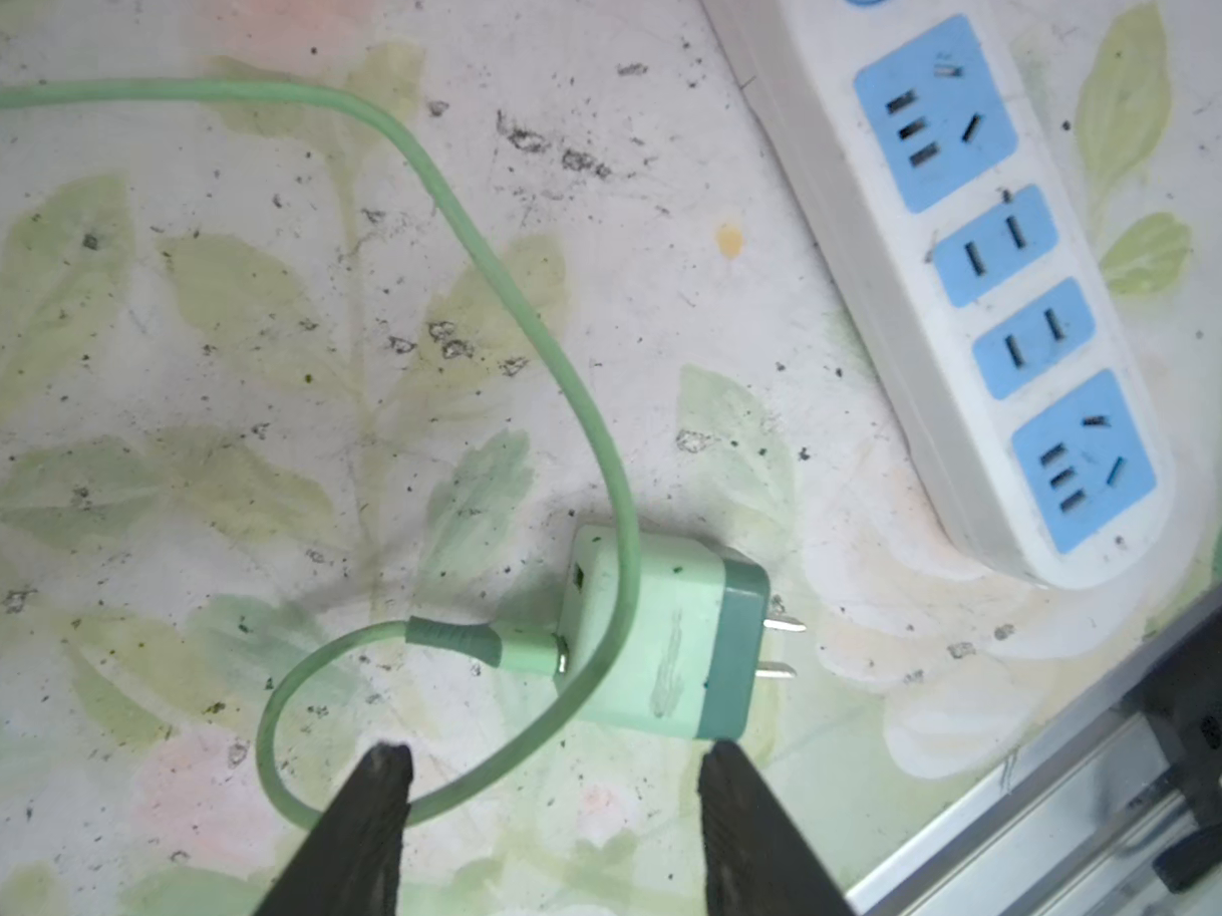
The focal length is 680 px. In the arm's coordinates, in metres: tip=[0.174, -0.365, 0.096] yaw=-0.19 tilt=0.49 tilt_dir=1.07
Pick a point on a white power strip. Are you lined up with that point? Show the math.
White power strip: at (871, 62)
Where the gripper would land: (503, 629)
Error right in the image: about 0.085 m
Error up in the image: about 0.124 m
Image right, in the arm's axes = (cos(yaw), sin(yaw)) = (cos(-0.19), sin(-0.19)) = (0.982, -0.189)
Image up, in the arm's axes = (-sin(yaw), cos(yaw)) = (0.189, 0.982)
Move = error right * image right + error up * image up = 0.085 * (0.982, -0.189) + 0.124 * (0.189, 0.982) = (0.107, 0.106) m
Goal = tip + move = (0.174, -0.365) + (0.107, 0.106) = (0.281, -0.259) m
Distance to move = sqrt(0.107^2 + 0.106^2) = 0.151 m
Lined up (within 0.02 m)? 0.151 >= 0.02, so no
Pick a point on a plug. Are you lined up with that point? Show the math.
Plug: at (690, 664)
Where the gripper would land: (503, 629)
Error right in the image: about 0.043 m
Error up in the image: about -0.007 m
Image right, in the arm's axes = (cos(yaw), sin(yaw)) = (cos(-0.19), sin(-0.19)) = (0.982, -0.189)
Image up, in the arm's axes = (-sin(yaw), cos(yaw)) = (0.189, 0.982)
Move = error right * image right + error up * image up = 0.043 * (0.982, -0.189) + (-0.007) * (0.189, 0.982) = (0.041, -0.015) m
Goal = tip + move = (0.174, -0.365) + (0.041, -0.015) = (0.215, -0.380) m
Distance to move = sqrt(0.041^2 + (-0.015)^2) = 0.044 m
Lined up (within 0.02 m)? 0.044 >= 0.02, so no
